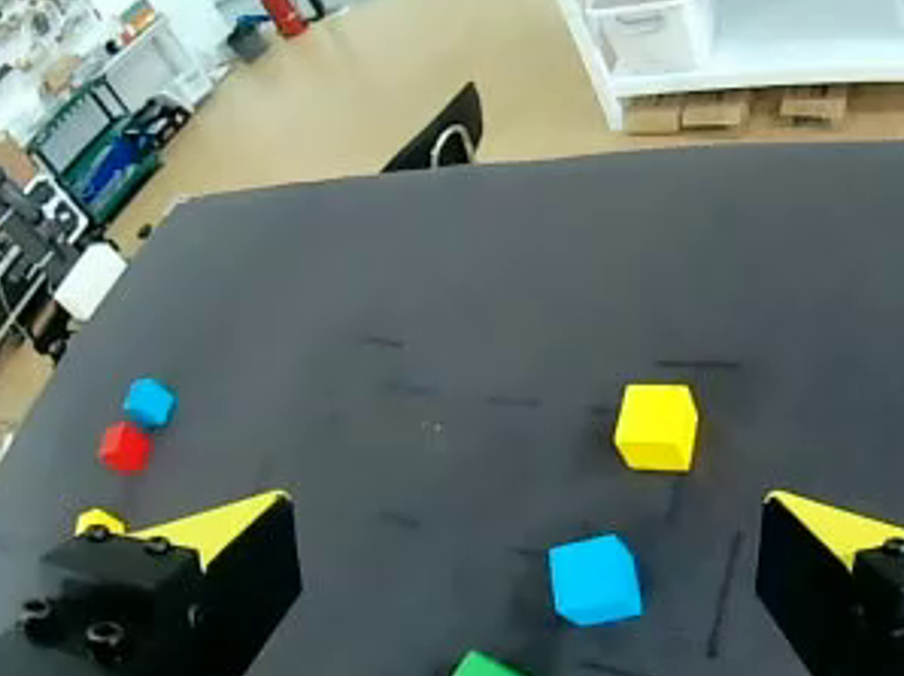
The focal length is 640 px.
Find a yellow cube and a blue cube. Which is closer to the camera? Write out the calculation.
Yellow cube: pixel (656, 435), depth ≈ 27.5 cm
Blue cube: pixel (596, 574), depth ≈ 24.0 cm
Comparison: 24.0 < 27.5
Closer: blue cube
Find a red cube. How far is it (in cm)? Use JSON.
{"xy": [122, 450], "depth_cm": 43.0}
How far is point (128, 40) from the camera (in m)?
3.774
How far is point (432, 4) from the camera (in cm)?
337.1
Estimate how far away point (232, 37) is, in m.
4.327
